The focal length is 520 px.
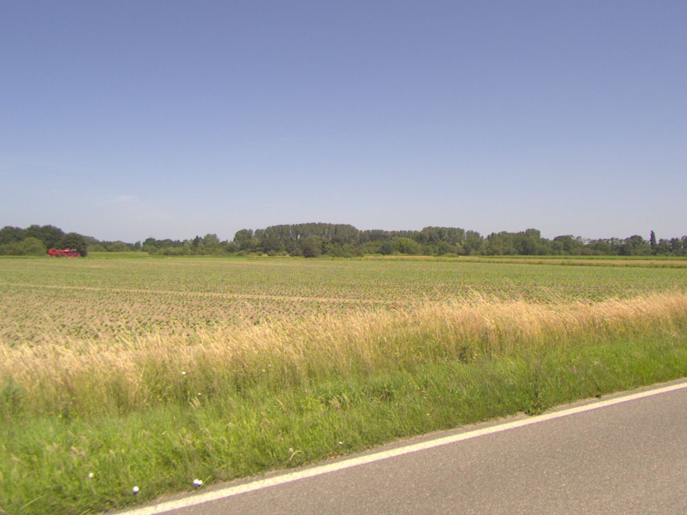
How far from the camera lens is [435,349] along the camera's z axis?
23.8 ft

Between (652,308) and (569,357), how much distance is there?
4.33m

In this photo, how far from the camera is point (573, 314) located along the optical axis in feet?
31.2

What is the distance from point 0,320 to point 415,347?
1631 cm

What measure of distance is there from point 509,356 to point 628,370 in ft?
4.62

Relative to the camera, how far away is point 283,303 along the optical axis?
2424 cm

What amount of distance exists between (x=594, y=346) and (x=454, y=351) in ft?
6.81

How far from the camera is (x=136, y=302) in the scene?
25627mm

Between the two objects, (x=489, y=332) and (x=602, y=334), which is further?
(x=602, y=334)

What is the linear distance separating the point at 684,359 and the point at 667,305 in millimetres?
4058

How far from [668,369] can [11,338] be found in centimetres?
1390

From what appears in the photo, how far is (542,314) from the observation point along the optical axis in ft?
28.6

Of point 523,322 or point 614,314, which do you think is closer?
point 523,322

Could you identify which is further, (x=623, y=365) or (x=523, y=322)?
(x=523, y=322)

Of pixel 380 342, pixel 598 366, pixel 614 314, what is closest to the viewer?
pixel 598 366

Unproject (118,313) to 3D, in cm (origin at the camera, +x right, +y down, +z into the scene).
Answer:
(-890, 213, 2020)

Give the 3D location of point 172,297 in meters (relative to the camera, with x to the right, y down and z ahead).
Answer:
(-9.79, 2.17, 29.15)

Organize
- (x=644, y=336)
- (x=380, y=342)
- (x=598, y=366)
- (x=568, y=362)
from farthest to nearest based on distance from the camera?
(x=644, y=336), (x=380, y=342), (x=568, y=362), (x=598, y=366)

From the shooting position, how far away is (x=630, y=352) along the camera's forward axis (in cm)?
697

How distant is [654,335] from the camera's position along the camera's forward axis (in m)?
8.98

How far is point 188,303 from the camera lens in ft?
78.1

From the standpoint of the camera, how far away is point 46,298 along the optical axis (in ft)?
93.7

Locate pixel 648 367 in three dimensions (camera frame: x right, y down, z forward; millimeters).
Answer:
(3880, 1337, 6708)
